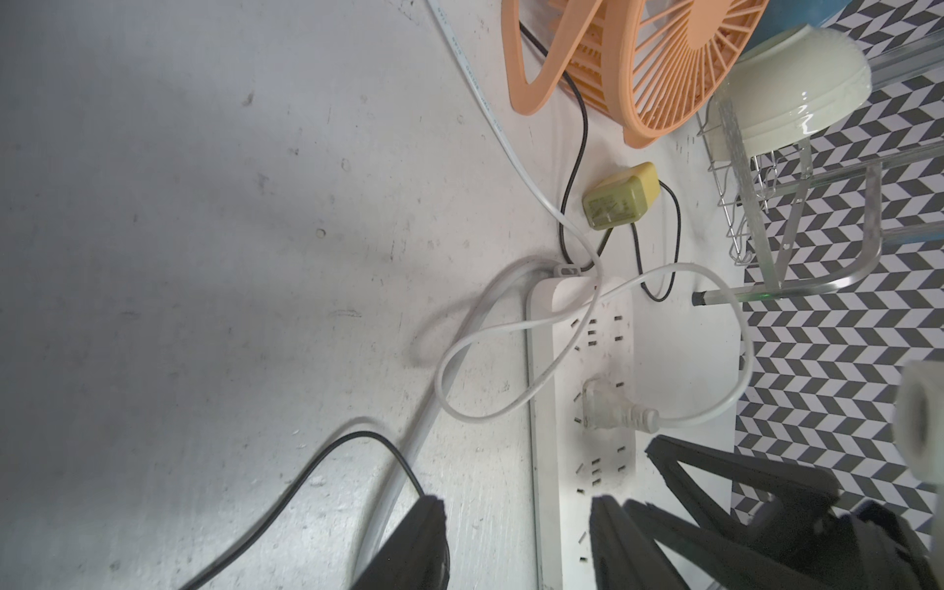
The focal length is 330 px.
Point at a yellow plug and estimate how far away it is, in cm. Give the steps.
Pixel: (617, 201)
Endpoints: (614, 174), (630, 222)
Apparent span = √((630 - 614)² + (222 - 174)²) = 51 px
Actual span ≈ 3.6 cm
Depth = focal length · actual span / apparent span = 330 · 3.6 / 51 = 23.3 cm
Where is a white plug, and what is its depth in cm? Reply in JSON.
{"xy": [611, 410], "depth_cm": 19.7}
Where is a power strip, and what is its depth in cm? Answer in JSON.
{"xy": [585, 461], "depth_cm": 21.0}
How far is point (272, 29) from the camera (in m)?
0.131
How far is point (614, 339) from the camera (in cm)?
22.2
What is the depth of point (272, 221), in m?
0.130
